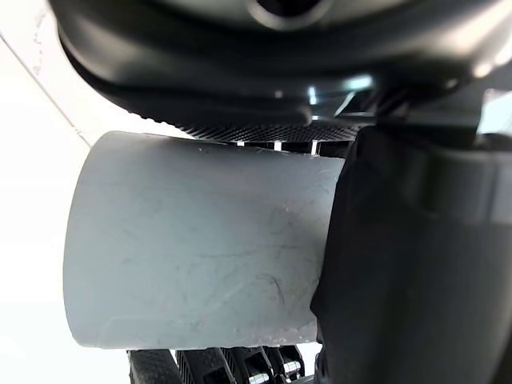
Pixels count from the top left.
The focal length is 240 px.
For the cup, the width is 6.6 cm.
